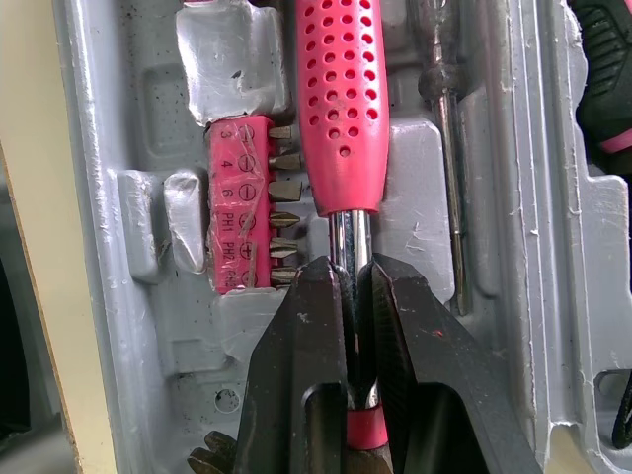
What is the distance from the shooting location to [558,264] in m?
0.093

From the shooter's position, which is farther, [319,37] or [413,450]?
[319,37]

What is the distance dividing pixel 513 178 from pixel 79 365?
5.68 inches

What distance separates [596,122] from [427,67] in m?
0.044

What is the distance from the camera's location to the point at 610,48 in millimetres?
93

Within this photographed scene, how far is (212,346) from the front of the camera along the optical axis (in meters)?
0.112

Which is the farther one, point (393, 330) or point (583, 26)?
point (583, 26)

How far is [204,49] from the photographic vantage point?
0.098m

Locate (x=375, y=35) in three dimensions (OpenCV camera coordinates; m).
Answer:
(0.013, -0.049, 0.092)

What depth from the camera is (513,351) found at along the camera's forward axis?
95 mm

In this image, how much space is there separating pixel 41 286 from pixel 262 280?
0.083 metres

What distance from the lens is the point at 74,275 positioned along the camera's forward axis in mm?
126

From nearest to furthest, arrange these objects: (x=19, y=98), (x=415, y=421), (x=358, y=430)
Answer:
1. (x=415, y=421)
2. (x=358, y=430)
3. (x=19, y=98)

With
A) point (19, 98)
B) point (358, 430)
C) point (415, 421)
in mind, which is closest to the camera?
point (415, 421)

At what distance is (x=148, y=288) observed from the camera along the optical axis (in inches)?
4.20

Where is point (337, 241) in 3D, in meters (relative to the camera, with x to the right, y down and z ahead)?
(0.004, 0.001, 0.093)

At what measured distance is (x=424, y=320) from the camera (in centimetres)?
6.8

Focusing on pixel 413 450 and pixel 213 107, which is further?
pixel 213 107

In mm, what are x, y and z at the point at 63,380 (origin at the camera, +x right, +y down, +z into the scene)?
(-87, 48, 129)

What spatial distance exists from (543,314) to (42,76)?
0.527 feet

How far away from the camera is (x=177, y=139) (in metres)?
0.114

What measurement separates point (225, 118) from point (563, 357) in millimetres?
102

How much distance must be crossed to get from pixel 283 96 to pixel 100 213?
55mm
